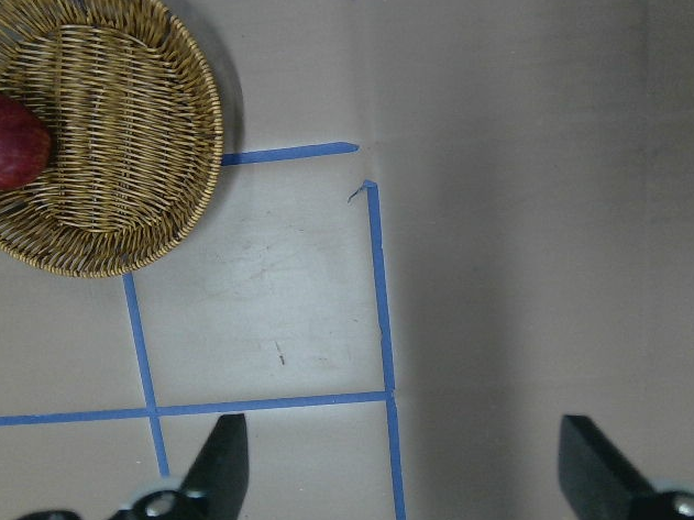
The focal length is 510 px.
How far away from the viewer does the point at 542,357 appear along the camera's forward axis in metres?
0.47

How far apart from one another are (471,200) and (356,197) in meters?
0.10

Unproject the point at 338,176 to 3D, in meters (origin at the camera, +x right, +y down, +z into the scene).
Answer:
(-0.008, -0.074, 0.449)

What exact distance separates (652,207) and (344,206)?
0.883ft

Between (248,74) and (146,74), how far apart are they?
3.35 inches

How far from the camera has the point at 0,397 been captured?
50.5 cm

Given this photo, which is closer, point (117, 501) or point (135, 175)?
point (135, 175)

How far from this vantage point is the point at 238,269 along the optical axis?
0.47 m

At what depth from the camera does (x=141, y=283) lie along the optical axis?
0.47 m

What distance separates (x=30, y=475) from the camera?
52.1 centimetres

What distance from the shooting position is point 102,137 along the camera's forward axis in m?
0.45

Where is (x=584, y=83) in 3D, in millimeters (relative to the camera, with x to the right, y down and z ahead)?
(199, -149, 424)

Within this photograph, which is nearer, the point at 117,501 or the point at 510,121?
the point at 510,121

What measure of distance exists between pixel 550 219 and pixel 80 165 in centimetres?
41.6

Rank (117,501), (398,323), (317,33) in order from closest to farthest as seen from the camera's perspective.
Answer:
1. (317,33)
2. (398,323)
3. (117,501)

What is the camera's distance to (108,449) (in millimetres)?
510

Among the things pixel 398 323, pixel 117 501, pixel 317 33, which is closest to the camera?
pixel 317 33

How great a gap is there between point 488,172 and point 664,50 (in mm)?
172

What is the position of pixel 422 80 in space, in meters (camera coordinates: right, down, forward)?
(0.064, -0.152, 0.430)

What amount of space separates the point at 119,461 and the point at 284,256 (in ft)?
0.89

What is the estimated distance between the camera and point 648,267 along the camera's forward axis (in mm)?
450

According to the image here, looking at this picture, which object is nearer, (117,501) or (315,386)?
(315,386)

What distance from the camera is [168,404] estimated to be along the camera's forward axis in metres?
0.50
